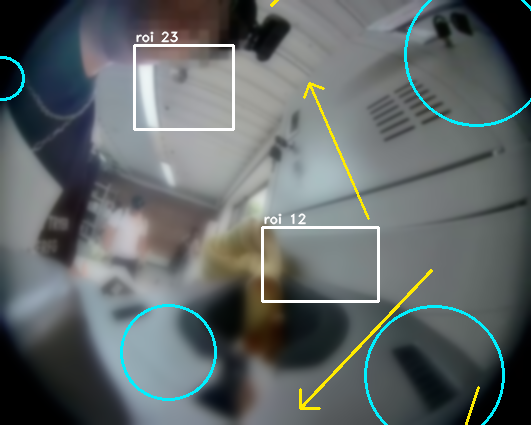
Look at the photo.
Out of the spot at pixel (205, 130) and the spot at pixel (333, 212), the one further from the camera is the spot at pixel (205, 130).
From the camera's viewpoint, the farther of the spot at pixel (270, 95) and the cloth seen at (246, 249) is the spot at pixel (270, 95).
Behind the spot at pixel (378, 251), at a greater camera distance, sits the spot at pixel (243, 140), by 1826 mm.
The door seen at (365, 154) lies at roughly 91 mm from the camera.
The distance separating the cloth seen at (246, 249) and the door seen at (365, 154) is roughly 139 mm.
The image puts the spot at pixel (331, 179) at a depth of 119 mm.
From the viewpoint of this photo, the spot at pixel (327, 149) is 138 mm away.
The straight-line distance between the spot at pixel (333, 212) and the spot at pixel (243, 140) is 2173 mm.
